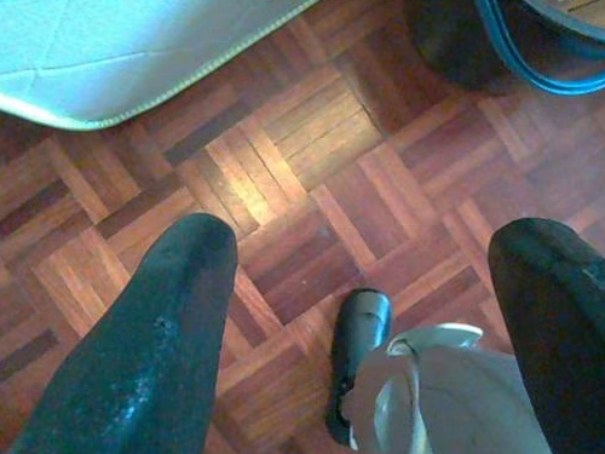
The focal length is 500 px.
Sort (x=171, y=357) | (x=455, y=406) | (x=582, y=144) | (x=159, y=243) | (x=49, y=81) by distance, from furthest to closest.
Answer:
(x=582, y=144), (x=49, y=81), (x=455, y=406), (x=159, y=243), (x=171, y=357)

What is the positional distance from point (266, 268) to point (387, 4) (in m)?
0.38

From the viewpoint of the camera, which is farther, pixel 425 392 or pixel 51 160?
pixel 51 160

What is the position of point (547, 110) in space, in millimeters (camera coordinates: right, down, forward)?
(325, -154, 626)

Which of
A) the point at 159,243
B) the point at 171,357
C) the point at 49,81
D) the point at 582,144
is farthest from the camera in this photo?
the point at 582,144

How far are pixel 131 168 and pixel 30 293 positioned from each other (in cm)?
20.8

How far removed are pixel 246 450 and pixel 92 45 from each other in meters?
0.51

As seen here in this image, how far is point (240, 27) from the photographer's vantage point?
21.98 inches

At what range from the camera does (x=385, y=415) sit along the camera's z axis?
1.064 feet

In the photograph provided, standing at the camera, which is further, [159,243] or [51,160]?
[51,160]

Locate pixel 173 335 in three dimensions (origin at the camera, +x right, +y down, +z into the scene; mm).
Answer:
(-17, 14, 65)

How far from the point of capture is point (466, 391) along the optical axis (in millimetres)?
208

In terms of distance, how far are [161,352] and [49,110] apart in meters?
0.50

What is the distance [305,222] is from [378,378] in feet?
1.05

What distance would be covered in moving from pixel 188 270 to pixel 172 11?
426 millimetres

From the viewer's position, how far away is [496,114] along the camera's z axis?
24.74 inches

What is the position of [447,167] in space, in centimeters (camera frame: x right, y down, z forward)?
(19.1, -7.8, 63.3)

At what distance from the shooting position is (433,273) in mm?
637

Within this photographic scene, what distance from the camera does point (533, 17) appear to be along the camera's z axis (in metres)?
0.33

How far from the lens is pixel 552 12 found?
1.029 ft

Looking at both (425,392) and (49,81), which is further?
(49,81)

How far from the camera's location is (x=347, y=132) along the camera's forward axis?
2.087 ft

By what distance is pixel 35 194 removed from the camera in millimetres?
648
